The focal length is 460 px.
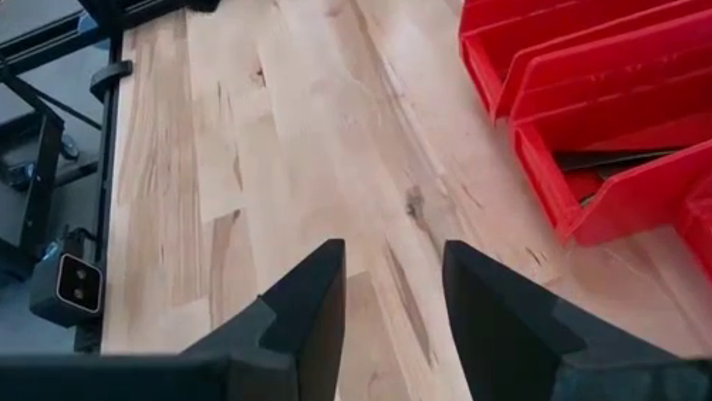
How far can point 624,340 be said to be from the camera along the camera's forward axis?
6.3 cm

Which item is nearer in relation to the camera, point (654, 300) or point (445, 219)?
point (654, 300)

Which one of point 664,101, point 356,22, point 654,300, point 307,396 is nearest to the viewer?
point 307,396

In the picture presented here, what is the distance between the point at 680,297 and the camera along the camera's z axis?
0.963 ft

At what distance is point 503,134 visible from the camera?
1.292 feet

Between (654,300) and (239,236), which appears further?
(239,236)

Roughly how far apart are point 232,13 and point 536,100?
453 mm

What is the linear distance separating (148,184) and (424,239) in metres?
0.292

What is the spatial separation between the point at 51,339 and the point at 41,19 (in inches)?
97.63

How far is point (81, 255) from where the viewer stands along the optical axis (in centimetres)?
41.4

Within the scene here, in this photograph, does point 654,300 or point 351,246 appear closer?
point 654,300

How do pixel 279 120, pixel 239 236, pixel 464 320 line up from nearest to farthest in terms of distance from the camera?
pixel 464 320 < pixel 239 236 < pixel 279 120

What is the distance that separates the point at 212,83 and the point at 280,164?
0.572 ft

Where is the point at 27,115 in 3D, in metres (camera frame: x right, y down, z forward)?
(-1.527, -0.393, 2.111)

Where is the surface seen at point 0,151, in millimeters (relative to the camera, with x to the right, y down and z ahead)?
(-1622, -224, 2076)

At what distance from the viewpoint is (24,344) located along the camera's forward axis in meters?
1.673

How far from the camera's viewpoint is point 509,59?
0.410 m

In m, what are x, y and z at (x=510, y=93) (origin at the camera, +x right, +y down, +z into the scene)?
(0.111, -0.077, 0.328)

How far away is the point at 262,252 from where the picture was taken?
39.0 cm

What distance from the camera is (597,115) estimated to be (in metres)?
0.336

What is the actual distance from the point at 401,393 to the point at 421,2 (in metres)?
0.415

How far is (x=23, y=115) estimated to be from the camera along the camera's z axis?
2.111m

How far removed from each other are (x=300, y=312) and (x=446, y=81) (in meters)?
0.408
